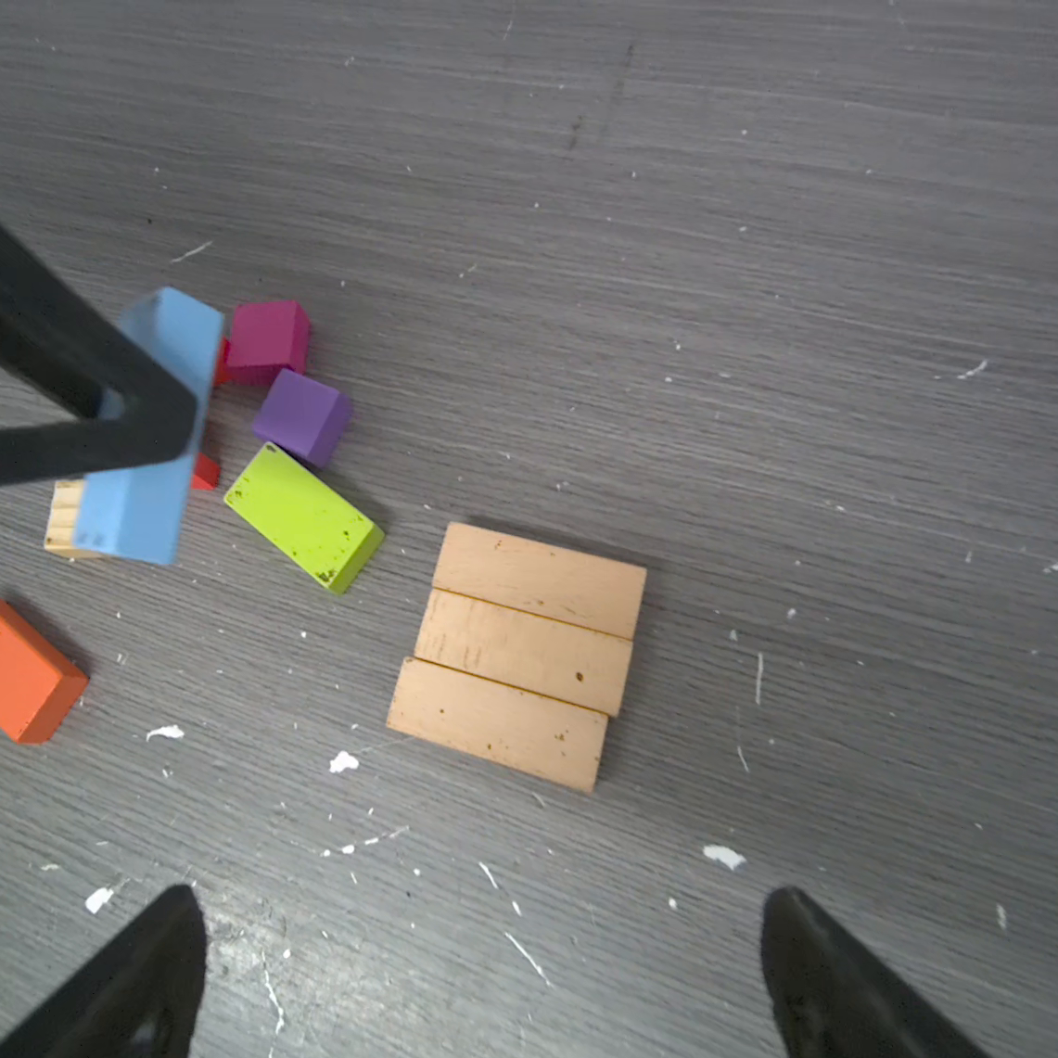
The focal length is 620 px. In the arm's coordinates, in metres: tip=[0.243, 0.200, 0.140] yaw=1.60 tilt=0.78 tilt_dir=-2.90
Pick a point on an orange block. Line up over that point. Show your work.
Orange block: at (9, 666)
Going straight down, the gripper lands at: (557, 826)
Error right in the image ≈ -0.213 m
Error up in the image ≈ 0.056 m
Image right, in the arm's axes = (cos(yaw), sin(yaw)) = (cos(1.60), sin(1.60)) = (-0.029, 1.000)
Image up, in the arm's axes = (-sin(yaw), cos(yaw)) = (-1.000, -0.029)
Move = error right * image right + error up * image up = -0.213 * (-0.029, 1.000) + 0.056 * (-1.000, -0.029) = (-0.050, -0.215) m
New position = tip + move = (0.243, 0.200) + (-0.050, -0.215) = (0.193, -0.015) m
Distance to move = sqrt((-0.050)^2 + (-0.215)^2) = 0.221 m
Lined up before moving (within 0.02 m)? 0.221 >= 0.02, so no
